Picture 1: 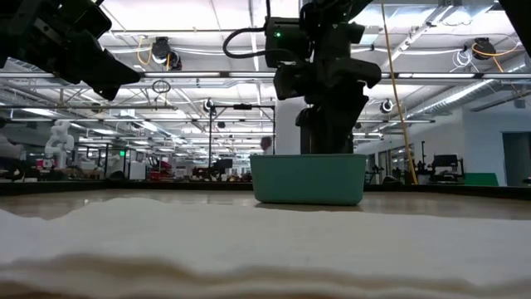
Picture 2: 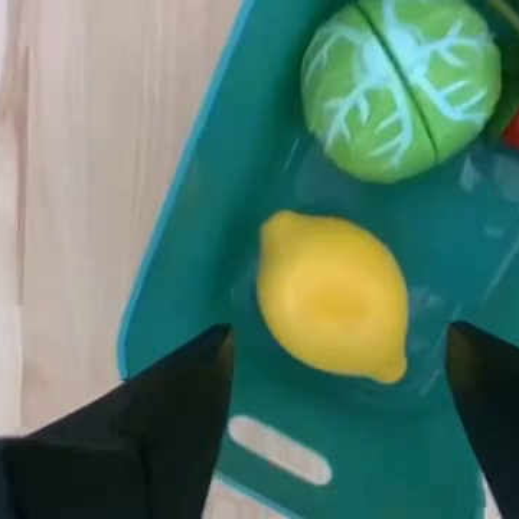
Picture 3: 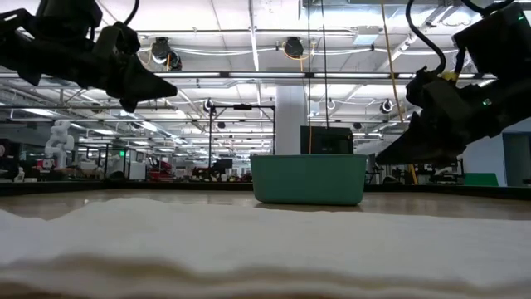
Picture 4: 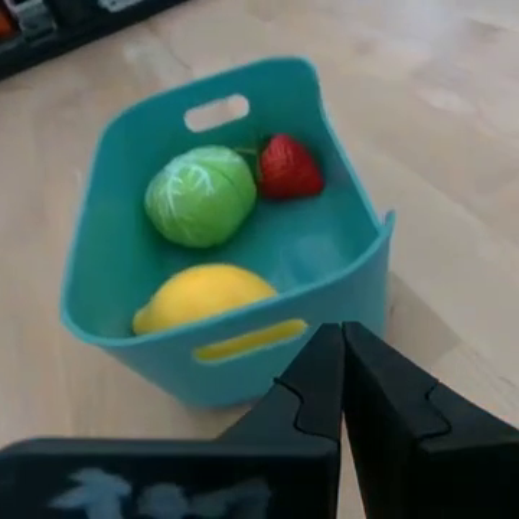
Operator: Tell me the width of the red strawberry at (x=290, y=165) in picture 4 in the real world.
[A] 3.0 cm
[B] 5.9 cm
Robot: [A]
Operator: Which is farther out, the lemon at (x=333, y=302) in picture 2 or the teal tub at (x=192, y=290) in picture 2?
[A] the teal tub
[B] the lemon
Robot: [A]
